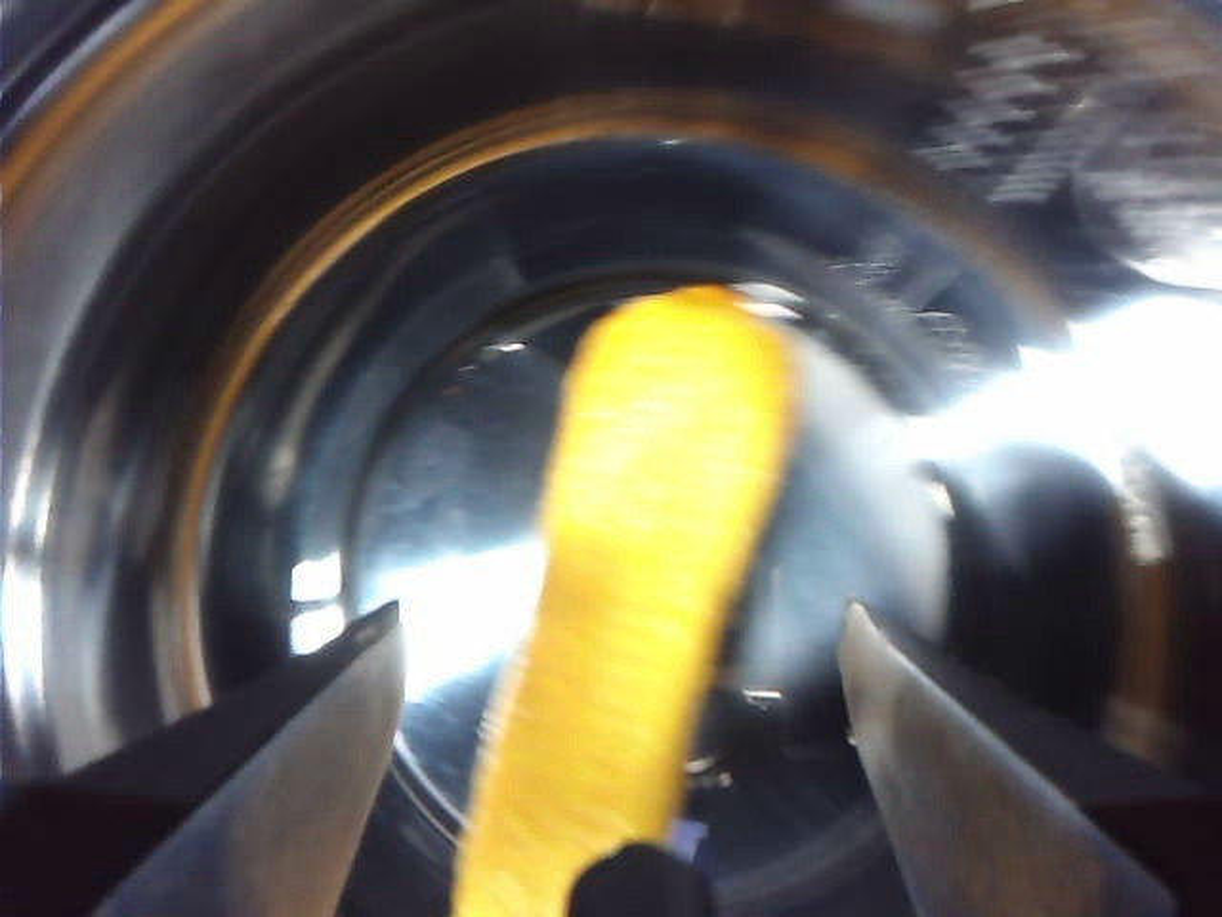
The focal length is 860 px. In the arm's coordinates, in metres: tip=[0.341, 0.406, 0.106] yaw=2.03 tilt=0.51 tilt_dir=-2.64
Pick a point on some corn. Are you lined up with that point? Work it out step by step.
Corn: pixel (640, 595)
Where the gripper would land: (625, 622)
Gap right in the picture: about 0.002 m
Gap up in the picture: about 0.004 m
Picture right, in the arm's axes = (cos(yaw), sin(yaw)) = (cos(2.03), sin(2.03)) = (-0.443, 0.896)
Picture up, in the arm's axes = (-sin(yaw), cos(yaw)) = (-0.896, -0.443)
Move = gap right * picture right + gap up * picture up = 0.002 * (-0.443, 0.896) + 0.004 * (-0.896, -0.443) = (-0.004, 0.000) m
New position = tip + move = (0.341, 0.406) + (-0.004, 0.000) = (0.337, 0.406) m
Length of the move = sqrt((-0.004)^2 + 0.000^2) = 0.004 m
Lined up (within 0.02 m)? 0.004 < 0.02, so yes
